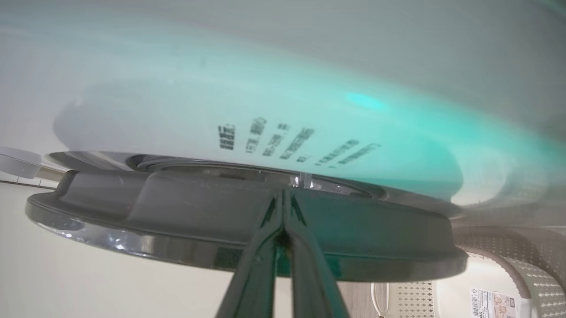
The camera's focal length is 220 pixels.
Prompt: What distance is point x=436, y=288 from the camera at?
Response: 53.4 cm

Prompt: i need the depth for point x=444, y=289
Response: 51.5 cm

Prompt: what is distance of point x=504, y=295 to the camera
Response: 39.2 cm

